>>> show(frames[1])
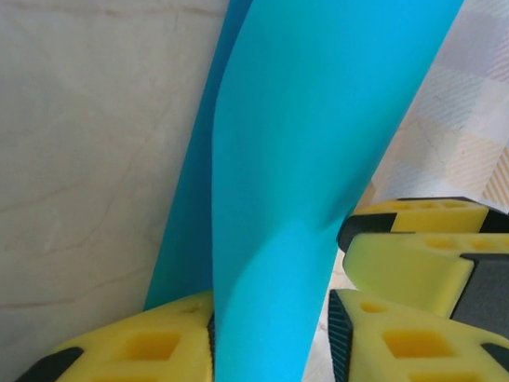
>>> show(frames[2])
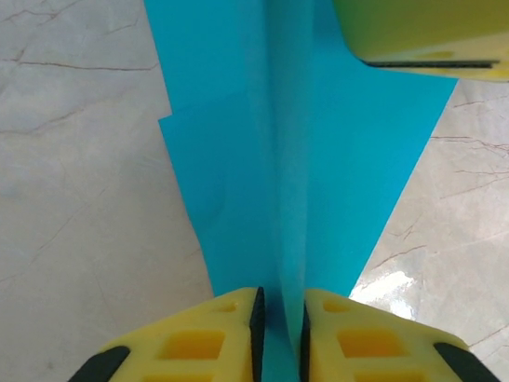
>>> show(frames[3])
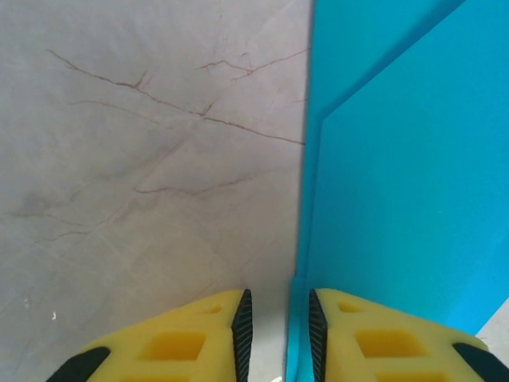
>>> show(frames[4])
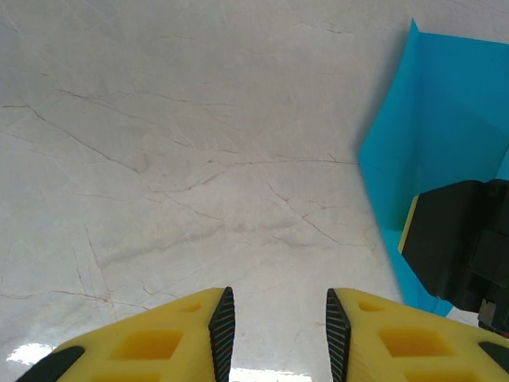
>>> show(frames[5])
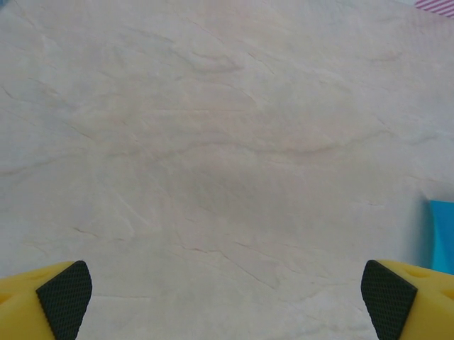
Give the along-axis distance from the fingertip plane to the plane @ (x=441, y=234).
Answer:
15.6 cm
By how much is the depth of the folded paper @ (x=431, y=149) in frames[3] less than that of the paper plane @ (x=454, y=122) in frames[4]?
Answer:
14.7 cm
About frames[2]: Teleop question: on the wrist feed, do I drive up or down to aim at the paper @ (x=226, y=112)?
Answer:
up
